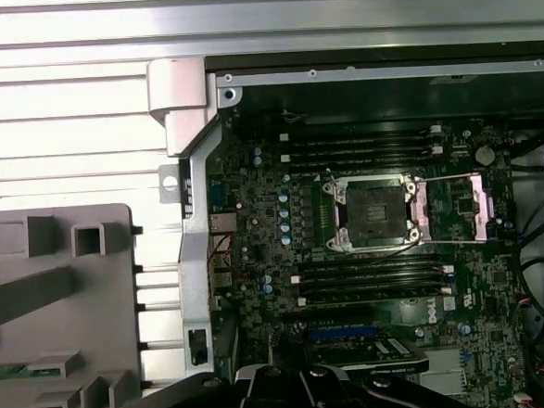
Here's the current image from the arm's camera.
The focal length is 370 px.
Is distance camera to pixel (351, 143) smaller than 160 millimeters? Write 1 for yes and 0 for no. 0
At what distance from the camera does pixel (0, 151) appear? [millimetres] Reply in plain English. That's 373 millimeters.
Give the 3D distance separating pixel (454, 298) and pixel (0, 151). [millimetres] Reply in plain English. Approximately 489 millimeters.
